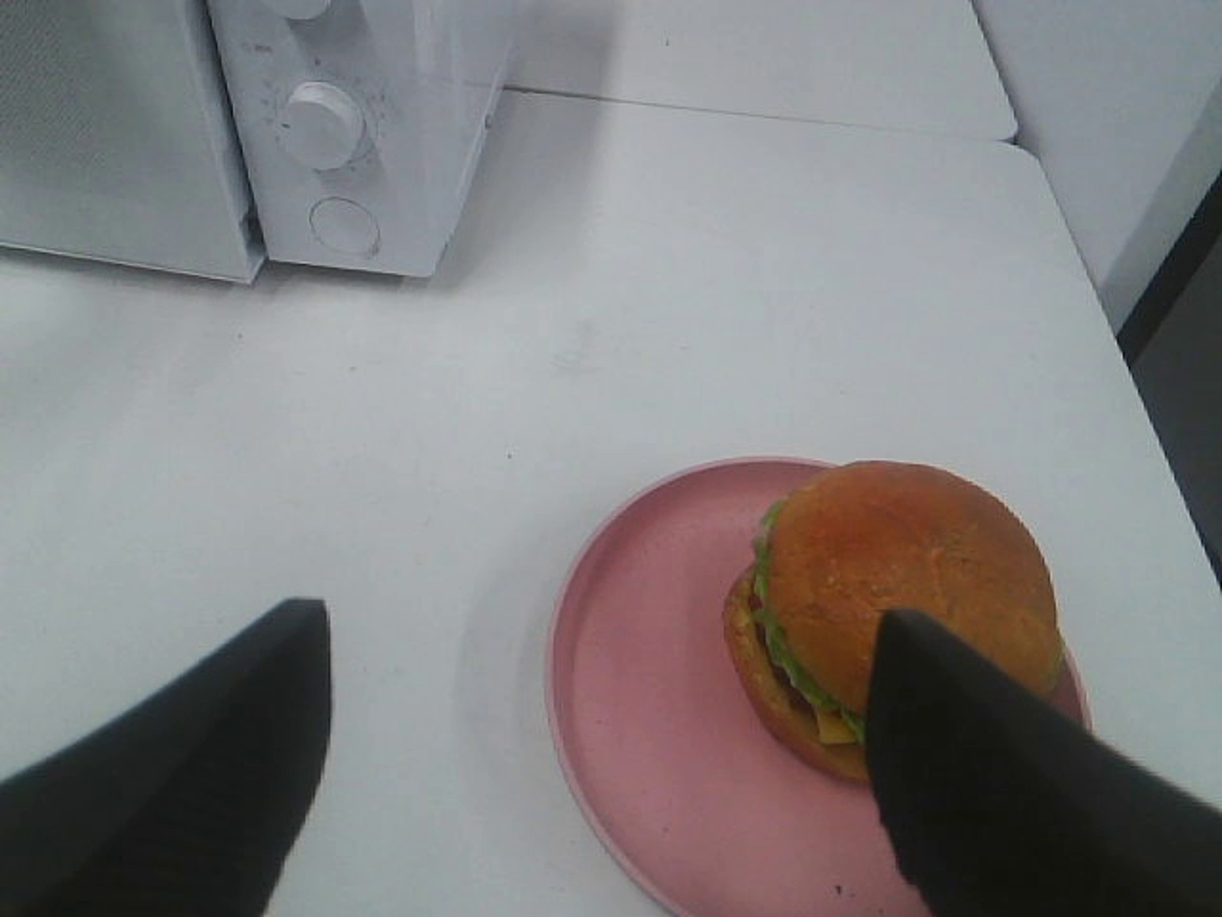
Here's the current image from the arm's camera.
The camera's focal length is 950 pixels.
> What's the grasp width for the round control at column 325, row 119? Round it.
It's about 4cm across.
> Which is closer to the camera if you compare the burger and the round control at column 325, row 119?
The burger is nearer the lens.
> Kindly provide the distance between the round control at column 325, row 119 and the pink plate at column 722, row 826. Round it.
Looks like 35cm.
